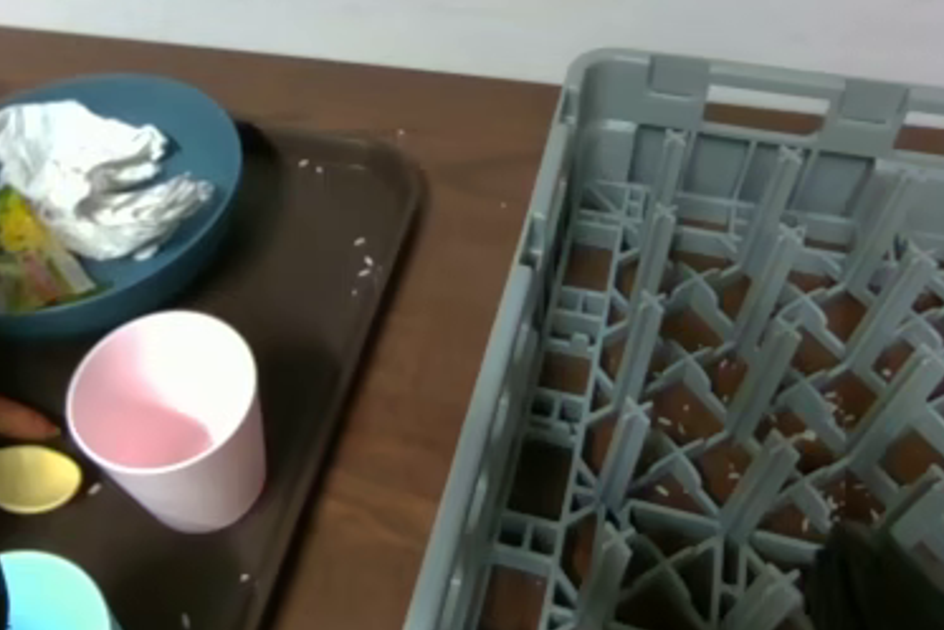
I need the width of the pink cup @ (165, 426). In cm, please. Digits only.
9
